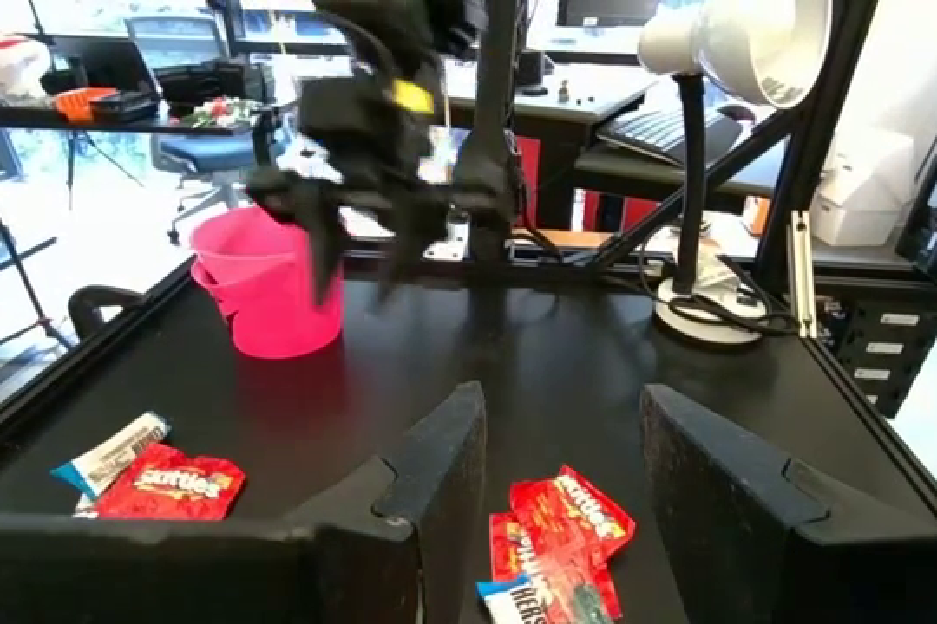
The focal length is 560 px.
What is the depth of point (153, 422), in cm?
43.3
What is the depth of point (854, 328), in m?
0.722
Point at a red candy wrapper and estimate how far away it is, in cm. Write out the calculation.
Pixel: (174, 486)
Edges: (117, 480), (242, 484)
Size in pixels = sqrt((242 - 117)^2 + (484 - 480)^2) = 125 px
True size ≈ 8.4 cm
Distance from the camera = focal length * true size / size in pixels = 560 * 8.4 / 125 = 37.6 cm
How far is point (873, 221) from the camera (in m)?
2.981
